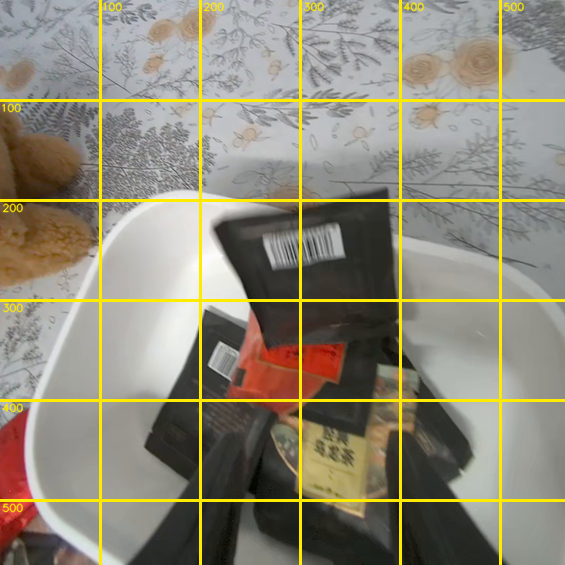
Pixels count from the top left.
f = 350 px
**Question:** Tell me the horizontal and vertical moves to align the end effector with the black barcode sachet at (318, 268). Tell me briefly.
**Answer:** About 0.0 centimetres right and 0.3 centimetres up.

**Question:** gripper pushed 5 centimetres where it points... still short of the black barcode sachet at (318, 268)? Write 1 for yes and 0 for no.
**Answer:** 1

